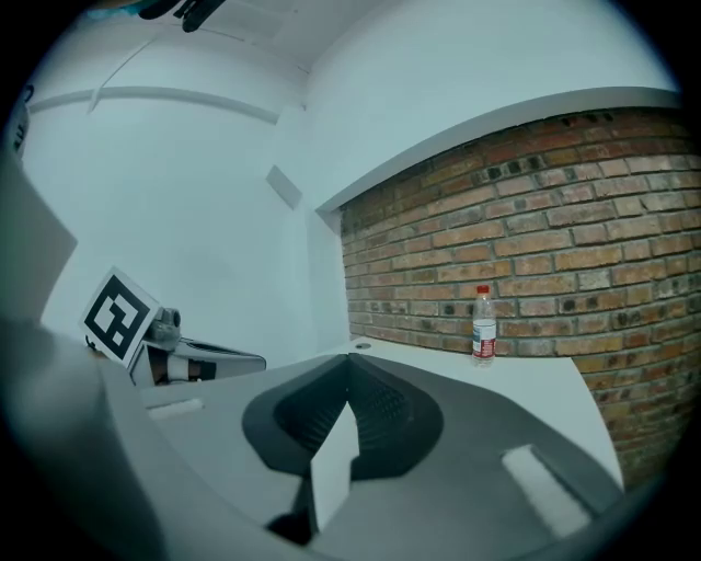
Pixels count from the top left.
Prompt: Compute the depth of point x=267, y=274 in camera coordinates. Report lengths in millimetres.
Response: Roughly 737 millimetres.

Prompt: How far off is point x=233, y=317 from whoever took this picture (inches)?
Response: Roughly 24.3 inches.

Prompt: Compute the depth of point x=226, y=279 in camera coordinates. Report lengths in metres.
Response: Roughly 0.611 metres.

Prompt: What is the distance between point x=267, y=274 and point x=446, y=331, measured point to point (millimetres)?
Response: Roughly 780 millimetres.

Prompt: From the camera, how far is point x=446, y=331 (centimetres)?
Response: Roughly 50.3 centimetres.

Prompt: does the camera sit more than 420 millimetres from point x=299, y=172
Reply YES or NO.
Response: YES.

